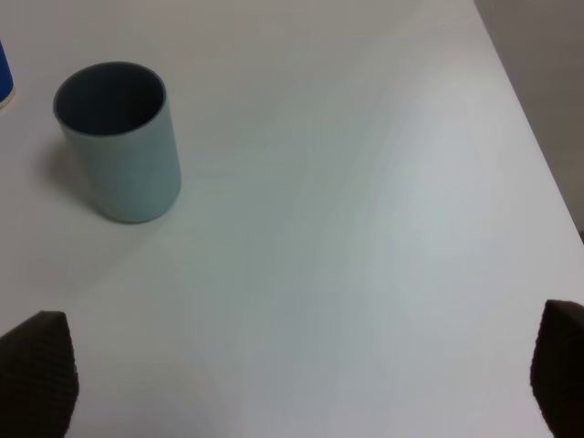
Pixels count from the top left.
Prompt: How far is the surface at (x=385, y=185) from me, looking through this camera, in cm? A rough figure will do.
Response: About 43 cm.

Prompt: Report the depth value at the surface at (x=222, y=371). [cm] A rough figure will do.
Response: About 33 cm.

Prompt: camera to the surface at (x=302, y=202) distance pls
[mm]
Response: 414 mm.

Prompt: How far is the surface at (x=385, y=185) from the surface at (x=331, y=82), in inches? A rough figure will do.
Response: It's about 5 in.

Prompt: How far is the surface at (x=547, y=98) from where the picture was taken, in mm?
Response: Maybe 925 mm.

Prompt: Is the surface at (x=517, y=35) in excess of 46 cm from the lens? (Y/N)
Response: Y

